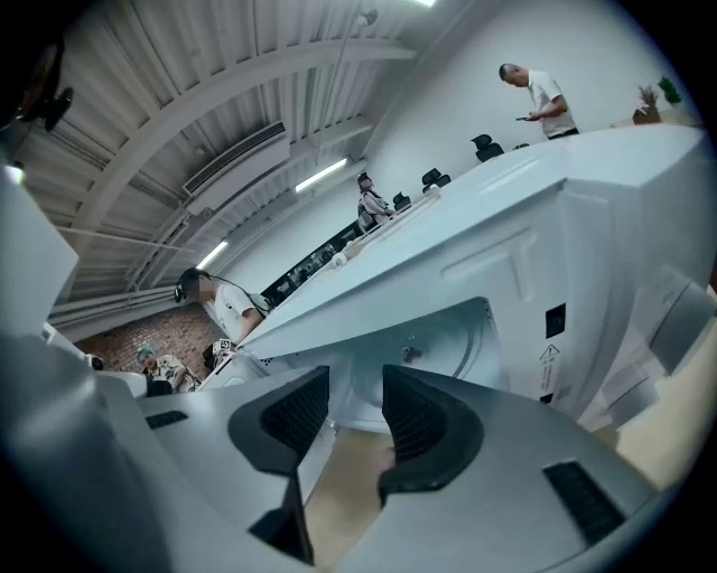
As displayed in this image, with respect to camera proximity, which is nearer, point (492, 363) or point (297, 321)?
point (297, 321)

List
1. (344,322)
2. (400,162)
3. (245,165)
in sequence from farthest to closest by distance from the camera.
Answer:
1. (400,162)
2. (245,165)
3. (344,322)

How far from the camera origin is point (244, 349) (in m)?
0.197

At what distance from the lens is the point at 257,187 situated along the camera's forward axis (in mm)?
2378

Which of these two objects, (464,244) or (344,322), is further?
(344,322)

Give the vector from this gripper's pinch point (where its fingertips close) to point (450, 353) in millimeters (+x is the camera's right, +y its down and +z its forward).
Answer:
(158, 56, 127)

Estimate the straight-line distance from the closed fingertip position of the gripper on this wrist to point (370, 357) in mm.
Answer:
262

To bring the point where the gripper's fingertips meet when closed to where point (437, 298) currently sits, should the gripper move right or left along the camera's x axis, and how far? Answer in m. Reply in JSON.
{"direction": "right", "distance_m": 0.039}

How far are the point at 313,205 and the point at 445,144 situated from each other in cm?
319.2

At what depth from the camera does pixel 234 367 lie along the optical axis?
18.9 cm

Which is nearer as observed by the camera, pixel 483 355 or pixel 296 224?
pixel 483 355

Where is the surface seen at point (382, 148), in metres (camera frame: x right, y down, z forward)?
(0.587, -2.902, 2.996)

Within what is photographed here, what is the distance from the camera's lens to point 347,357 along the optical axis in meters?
0.355

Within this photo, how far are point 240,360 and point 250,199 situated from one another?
12.386 ft

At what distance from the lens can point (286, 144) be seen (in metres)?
1.875

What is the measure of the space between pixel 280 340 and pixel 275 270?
4275 mm

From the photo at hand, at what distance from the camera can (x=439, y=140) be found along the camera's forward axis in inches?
79.42

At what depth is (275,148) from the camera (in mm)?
1792

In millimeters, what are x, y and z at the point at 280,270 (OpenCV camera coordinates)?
(-1843, -347, 3973)

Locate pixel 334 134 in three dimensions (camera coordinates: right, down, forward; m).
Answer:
(-0.381, -2.770, 2.504)

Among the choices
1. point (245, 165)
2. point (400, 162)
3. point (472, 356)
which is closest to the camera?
point (472, 356)

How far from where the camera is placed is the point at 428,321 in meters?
0.312

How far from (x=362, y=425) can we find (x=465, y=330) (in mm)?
224

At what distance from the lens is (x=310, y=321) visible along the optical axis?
0.317 feet

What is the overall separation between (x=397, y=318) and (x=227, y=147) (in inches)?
112.22

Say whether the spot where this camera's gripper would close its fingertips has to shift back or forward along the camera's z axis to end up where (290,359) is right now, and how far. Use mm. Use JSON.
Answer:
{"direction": "forward", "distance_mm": 145}

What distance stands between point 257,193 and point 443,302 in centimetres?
387.3
